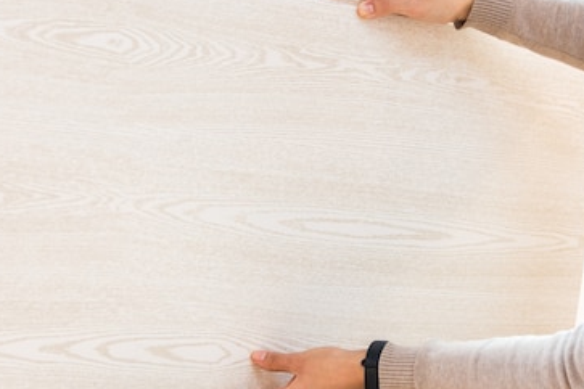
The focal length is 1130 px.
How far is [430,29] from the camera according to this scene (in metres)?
1.47

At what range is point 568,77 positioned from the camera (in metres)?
1.59

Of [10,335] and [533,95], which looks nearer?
[10,335]

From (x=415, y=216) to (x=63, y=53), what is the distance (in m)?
0.51

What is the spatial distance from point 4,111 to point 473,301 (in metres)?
0.68

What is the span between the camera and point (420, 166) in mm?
1462

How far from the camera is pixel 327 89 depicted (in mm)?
1384

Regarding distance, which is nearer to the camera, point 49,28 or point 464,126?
point 49,28

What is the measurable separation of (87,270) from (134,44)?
10.1 inches

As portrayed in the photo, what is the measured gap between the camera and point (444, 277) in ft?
4.91

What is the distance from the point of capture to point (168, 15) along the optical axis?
4.21ft

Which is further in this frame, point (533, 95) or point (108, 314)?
point (533, 95)

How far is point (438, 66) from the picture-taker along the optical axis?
4.84 ft

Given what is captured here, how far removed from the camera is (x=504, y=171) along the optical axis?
5.01 ft

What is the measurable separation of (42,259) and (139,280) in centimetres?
11

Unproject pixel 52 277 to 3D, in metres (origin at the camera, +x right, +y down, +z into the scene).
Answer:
(-0.26, 0.09, 1.24)

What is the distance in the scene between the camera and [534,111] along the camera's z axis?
5.11 ft

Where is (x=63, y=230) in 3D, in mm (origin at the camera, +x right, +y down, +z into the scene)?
(-247, 39, 1235)

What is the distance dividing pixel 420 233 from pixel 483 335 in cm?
18

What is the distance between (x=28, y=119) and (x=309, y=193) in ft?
1.16

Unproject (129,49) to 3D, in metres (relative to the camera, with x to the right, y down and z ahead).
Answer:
(-0.18, -0.16, 1.26)
